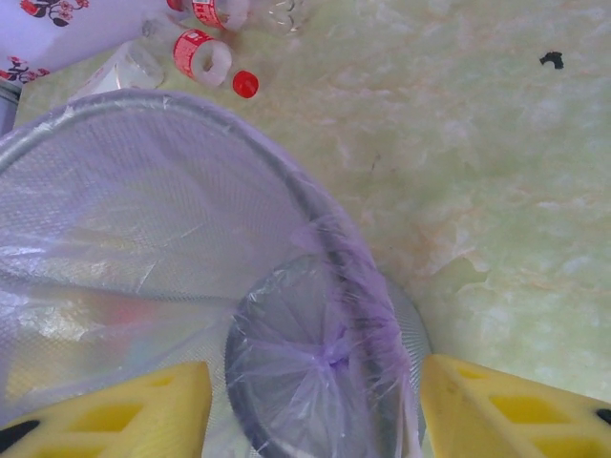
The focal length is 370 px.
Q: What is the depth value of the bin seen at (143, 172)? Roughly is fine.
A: approx. 21 cm
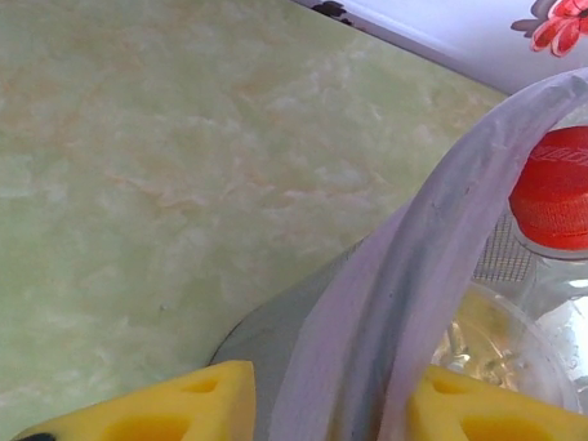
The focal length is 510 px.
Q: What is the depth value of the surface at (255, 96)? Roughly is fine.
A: approx. 42 cm
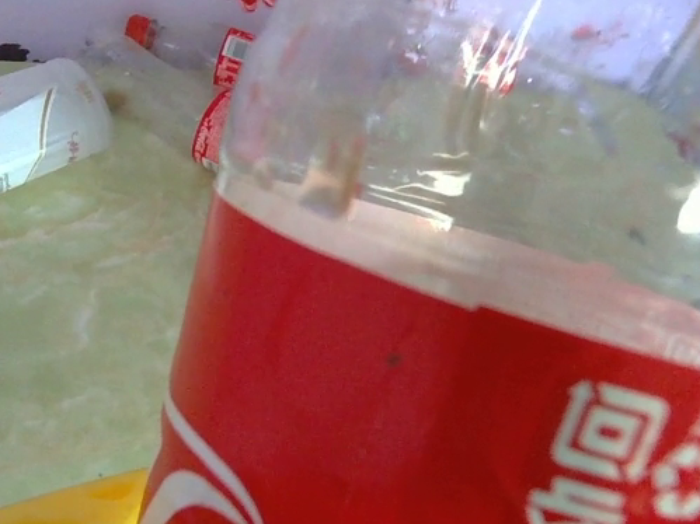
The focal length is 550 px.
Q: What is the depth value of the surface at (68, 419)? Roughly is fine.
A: approx. 32 cm
